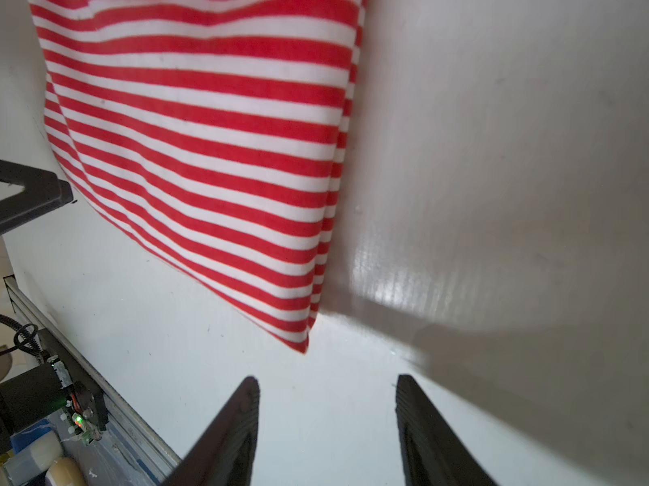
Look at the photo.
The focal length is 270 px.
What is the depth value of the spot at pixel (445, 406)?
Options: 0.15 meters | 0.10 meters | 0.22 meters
0.10 meters
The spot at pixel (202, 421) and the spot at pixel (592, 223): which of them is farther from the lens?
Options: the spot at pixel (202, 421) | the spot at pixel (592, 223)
the spot at pixel (202, 421)
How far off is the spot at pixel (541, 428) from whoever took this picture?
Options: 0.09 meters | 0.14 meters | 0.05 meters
0.09 meters
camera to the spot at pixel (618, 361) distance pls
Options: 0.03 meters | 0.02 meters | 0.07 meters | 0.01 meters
0.07 meters
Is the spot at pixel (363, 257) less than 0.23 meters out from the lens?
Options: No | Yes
Yes
